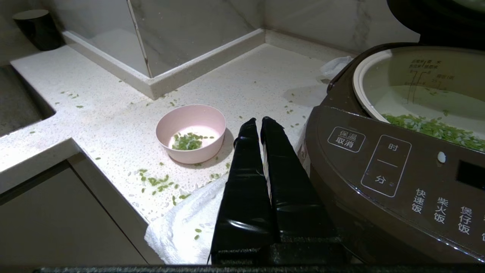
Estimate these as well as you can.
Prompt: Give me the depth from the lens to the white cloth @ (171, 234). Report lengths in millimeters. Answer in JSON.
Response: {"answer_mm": 312}

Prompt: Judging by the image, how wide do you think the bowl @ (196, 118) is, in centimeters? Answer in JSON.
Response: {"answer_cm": 11.5}

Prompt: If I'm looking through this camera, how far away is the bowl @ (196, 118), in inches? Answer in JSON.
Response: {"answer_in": 18.1}

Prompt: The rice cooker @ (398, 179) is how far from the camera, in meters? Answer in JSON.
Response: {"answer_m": 0.147}

